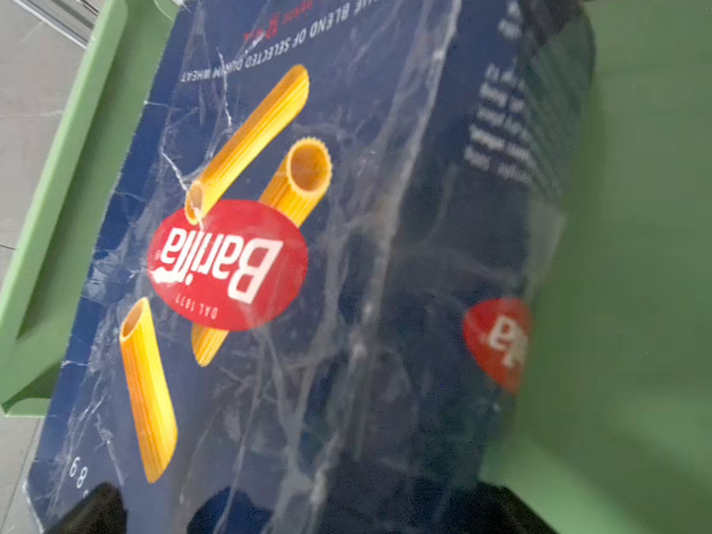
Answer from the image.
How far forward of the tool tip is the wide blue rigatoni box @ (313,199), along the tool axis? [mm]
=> Looks like 24 mm.
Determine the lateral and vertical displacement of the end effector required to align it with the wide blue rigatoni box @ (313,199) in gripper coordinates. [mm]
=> It's 4 mm to the right and 61 mm up in the gripper's frame.
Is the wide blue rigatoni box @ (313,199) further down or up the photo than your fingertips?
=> In the photo, the wide blue rigatoni box @ (313,199) appears further up.
